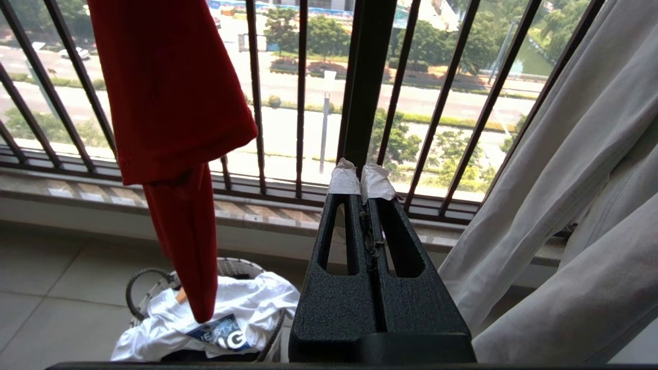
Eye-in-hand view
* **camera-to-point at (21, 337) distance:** 94.0 cm
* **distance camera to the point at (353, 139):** 88.5 cm
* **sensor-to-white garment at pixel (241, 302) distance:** 76.7 cm
